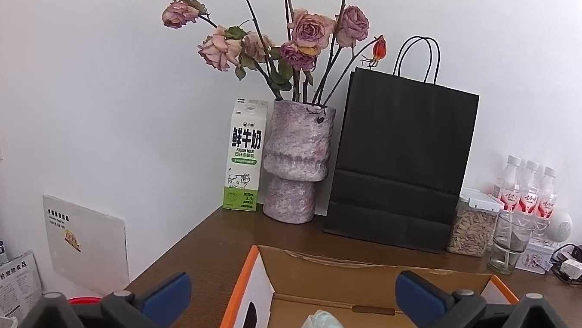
The milk carton at (244, 156) has a width of 7.1cm.
The maximum extent of the milk carton at (244, 156) is roughly 23.3cm.
The black paper bag at (399, 165) lies at roughly 59.2cm from the camera.
The vector from the black paper bag at (399, 165) to the milk carton at (244, 156) has a length of 31.3cm.
